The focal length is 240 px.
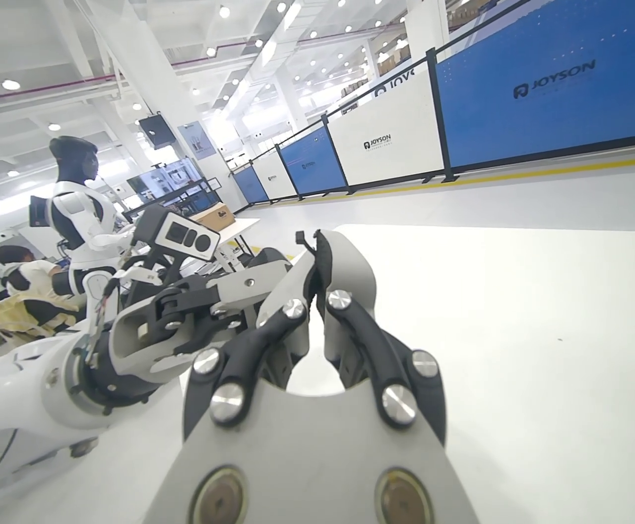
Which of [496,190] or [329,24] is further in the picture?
[329,24]

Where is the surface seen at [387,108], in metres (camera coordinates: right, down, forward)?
(0.686, -1.455, 2.270)

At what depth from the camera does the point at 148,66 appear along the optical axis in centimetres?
396.4

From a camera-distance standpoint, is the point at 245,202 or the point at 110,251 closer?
the point at 110,251

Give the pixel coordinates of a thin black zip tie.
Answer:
(300, 238)

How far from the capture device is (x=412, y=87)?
202.9cm

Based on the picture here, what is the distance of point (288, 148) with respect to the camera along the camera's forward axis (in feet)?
11.254

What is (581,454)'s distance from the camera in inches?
6.54

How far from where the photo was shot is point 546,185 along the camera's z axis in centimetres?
153.8

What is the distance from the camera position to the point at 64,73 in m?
4.231

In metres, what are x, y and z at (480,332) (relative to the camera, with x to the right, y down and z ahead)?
(0.198, 0.099, 0.274)

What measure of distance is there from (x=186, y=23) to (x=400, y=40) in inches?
178.02

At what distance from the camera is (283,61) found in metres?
4.964

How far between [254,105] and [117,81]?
2.705 meters

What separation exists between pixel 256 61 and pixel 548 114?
5741 mm

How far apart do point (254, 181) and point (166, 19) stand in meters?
3.556

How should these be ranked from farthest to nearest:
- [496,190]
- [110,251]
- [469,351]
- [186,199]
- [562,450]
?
[186,199] → [496,190] → [110,251] → [469,351] → [562,450]

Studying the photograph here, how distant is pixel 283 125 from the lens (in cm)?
561.6

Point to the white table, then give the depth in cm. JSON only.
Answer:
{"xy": [495, 297], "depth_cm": 30.3}
